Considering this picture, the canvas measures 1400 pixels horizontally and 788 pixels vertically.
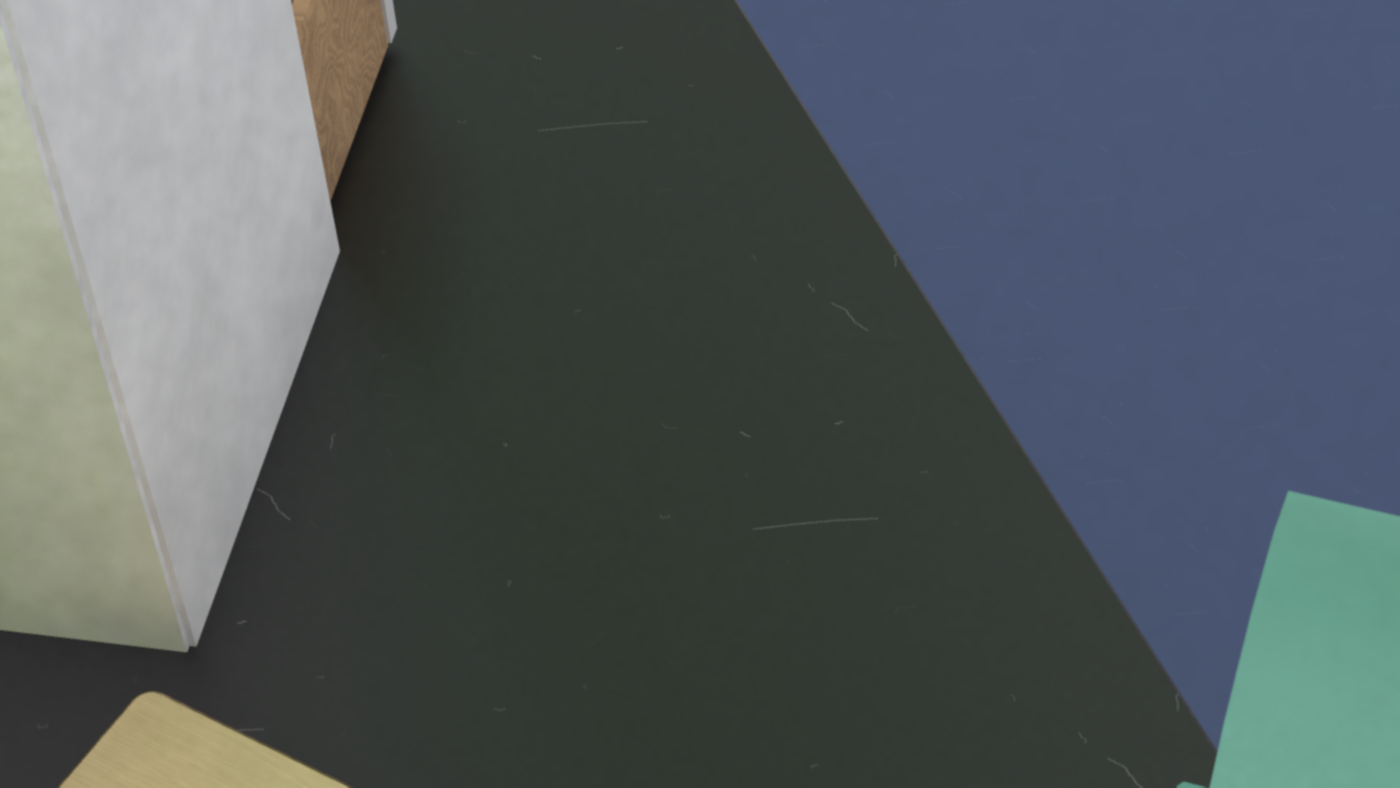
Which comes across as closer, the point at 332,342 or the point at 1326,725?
the point at 1326,725

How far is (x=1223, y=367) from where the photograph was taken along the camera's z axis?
2.555 meters

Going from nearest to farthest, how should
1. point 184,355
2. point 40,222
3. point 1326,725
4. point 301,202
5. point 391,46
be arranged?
point 1326,725, point 40,222, point 184,355, point 301,202, point 391,46

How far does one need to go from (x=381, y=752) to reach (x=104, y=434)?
18.0cm

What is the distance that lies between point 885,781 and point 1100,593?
5.29 inches

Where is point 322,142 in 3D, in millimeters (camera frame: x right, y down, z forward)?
(-182, -121, 1366)

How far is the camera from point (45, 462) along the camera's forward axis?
1.132 metres

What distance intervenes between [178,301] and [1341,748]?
2.152ft

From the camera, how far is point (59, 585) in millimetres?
1195

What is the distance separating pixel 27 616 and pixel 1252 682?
73.0cm

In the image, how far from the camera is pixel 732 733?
117.6 cm

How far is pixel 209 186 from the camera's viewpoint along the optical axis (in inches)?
46.19

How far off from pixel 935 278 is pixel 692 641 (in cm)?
146.9

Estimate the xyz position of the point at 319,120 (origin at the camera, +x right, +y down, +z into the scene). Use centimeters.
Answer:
(-18.3, -13.1, 135.8)

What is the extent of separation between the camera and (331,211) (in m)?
1.354

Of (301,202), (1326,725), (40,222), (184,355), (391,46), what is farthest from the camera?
(391,46)

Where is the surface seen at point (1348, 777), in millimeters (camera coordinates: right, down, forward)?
(139, 82, 606)

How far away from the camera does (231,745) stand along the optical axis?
116.7cm

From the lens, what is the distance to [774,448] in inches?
50.34

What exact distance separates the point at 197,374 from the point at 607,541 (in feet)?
0.641

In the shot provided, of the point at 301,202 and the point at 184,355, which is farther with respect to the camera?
the point at 301,202

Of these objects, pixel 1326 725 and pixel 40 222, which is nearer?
pixel 1326 725

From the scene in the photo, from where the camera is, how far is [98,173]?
1.047 meters
